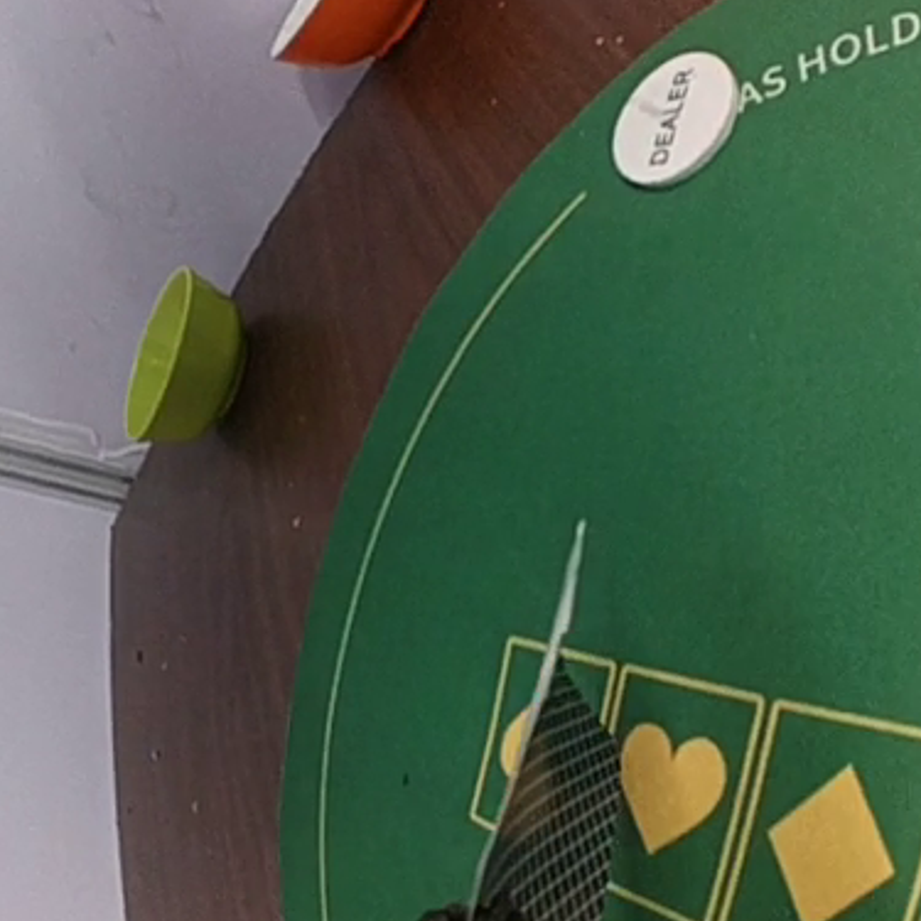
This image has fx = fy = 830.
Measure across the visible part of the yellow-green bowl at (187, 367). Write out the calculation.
Actual span ≈ 9.3 cm
Edges: (165, 438), (215, 289)
Apparent span = √((215 − 165)² + (438 − 289)²) = 157 px
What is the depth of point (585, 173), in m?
0.256
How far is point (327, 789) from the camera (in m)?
0.304
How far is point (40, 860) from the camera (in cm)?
48.7
